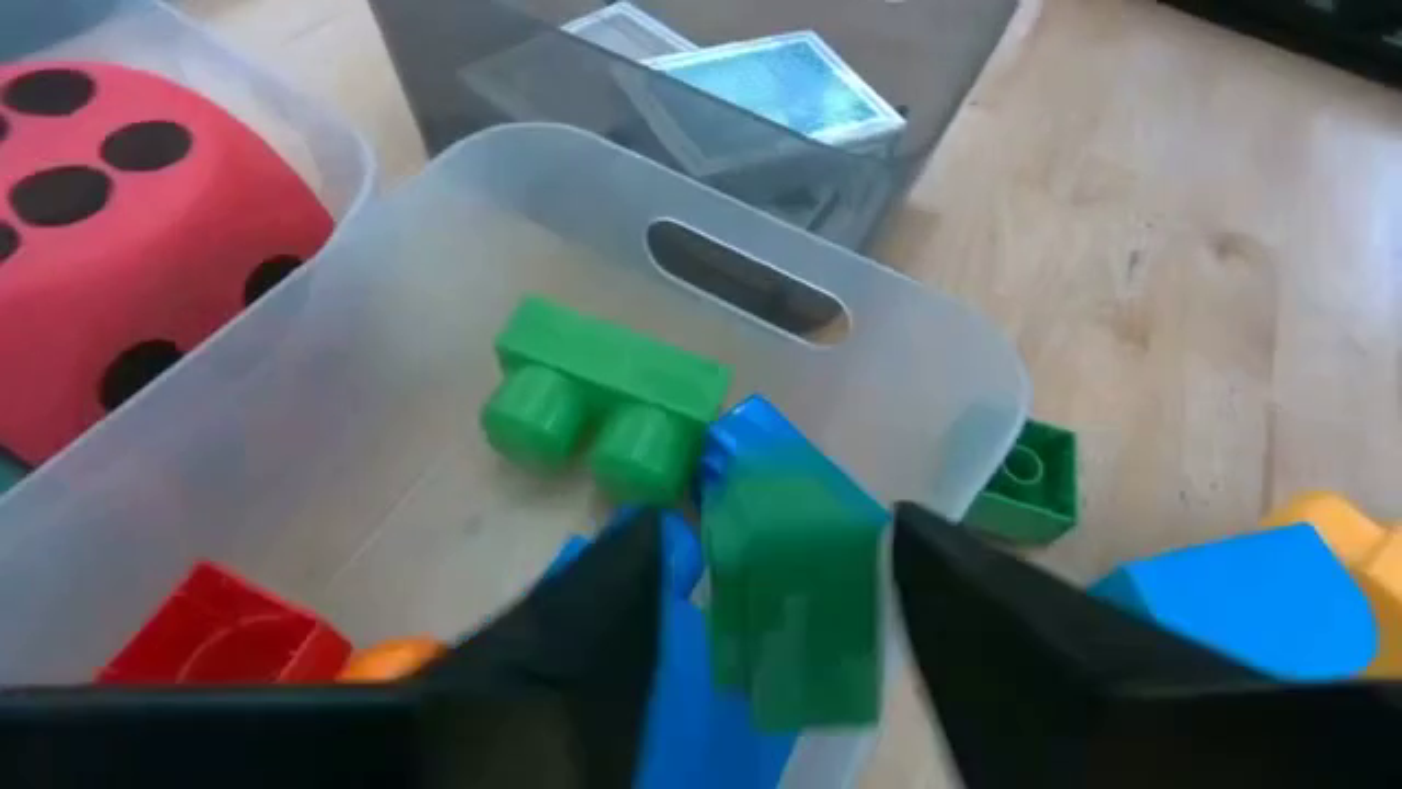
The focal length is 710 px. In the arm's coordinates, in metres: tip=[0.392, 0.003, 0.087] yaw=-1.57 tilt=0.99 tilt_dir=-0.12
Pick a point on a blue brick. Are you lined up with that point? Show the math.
Blue brick: at (765, 439)
Spot straight below the gripper: (772, 525)
Gap right in the image ~ 0.014 m
Gap up in the image ~ 0.051 m
Image right, in the arm's axes = (cos(yaw), sin(yaw)) = (cos(-1.57), sin(-1.57)) = (0.001, -1.000)
Image up, in the arm's axes = (-sin(yaw), cos(yaw)) = (1.000, 0.001)
Move = gap right * image right + gap up * image up = 0.014 * (0.001, -1.000) + 0.051 * (1.000, 0.001) = (0.051, -0.014) m
Goal = tip + move = (0.392, 0.003) + (0.051, -0.014) = (0.443, -0.011) m
Distance to move = sqrt(0.051**2 + (-0.014)**2) = 0.053 m
Lined up (within 0.02 m)? 0.053 >= 0.02, so no
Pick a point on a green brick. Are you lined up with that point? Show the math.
Green brick: at (794, 592)
Spot straight below the gripper: (772, 525)
Gap right in the image ~ 0.000 m
Gap up in the image ~ -0.014 m
Image right, in the arm's axes = (cos(yaw), sin(yaw)) = (cos(-1.57), sin(-1.57)) = (0.001, -1.000)
Image up, in the arm's axes = (-sin(yaw), cos(yaw)) = (1.000, 0.001)
Move = gap right * image right + gap up * image up = 0.000 * (0.001, -1.000) + (-0.014) * (1.000, 0.001) = (-0.014, 0.000) m
Goal = tip + move = (0.392, 0.003) + (-0.014, 0.000) = (0.378, 0.003) m
Distance to move = sqrt((-0.014)**2 + 0.000**2) = 0.014 m
Lined up (within 0.02 m)? 0.014 < 0.02, so yes
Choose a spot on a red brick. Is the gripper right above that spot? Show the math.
Red brick: at (220, 625)
Spot straight below the gripper: (772, 525)
Gap right in the image ~ -0.101 m
Gap up in the image ~ -0.001 m
Image right, in the arm's axes = (cos(yaw), sin(yaw)) = (cos(-1.57), sin(-1.57)) = (0.001, -1.000)
Image up, in the arm's axes = (-sin(yaw), cos(yaw)) = (1.000, 0.001)
Move = gap right * image right + gap up * image up = -0.101 * (0.001, -1.000) + (-0.001) * (1.000, 0.001) = (-0.001, 0.101) m
Goal = tip + move = (0.392, 0.003) + (-0.001, 0.101) = (0.391, 0.104) m
Distance to move = sqrt((-0.001)**2 + 0.101**2) = 0.101 m
Lined up (within 0.02 m)? 0.101 >= 0.02, so no
